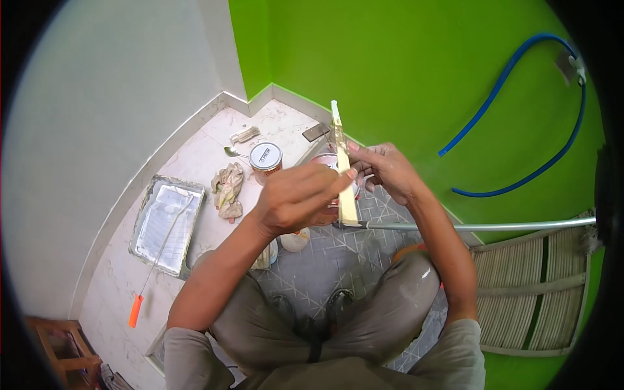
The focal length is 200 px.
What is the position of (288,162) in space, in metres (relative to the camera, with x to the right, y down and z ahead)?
(-0.064, -0.131, 0.784)

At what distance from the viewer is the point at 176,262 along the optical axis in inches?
22.14

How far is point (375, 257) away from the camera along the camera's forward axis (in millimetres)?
744

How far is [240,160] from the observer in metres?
0.774

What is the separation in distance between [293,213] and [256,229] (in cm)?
8.8

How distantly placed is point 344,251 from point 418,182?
539 mm

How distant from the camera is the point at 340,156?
287 mm

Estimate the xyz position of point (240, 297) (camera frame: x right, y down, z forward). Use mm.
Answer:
(-117, 187, 319)

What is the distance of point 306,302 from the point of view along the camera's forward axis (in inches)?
25.92

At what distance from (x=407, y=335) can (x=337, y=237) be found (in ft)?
1.581

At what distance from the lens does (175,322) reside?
0.228 metres

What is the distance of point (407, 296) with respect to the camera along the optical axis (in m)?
0.310

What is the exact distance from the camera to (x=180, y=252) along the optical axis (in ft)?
1.905

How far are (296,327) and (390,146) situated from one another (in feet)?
1.908

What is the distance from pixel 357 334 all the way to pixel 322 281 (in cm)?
34.7

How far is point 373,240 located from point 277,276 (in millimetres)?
402

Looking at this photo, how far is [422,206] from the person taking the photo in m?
0.275

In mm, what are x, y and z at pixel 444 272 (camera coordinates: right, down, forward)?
(257, 143, 283)
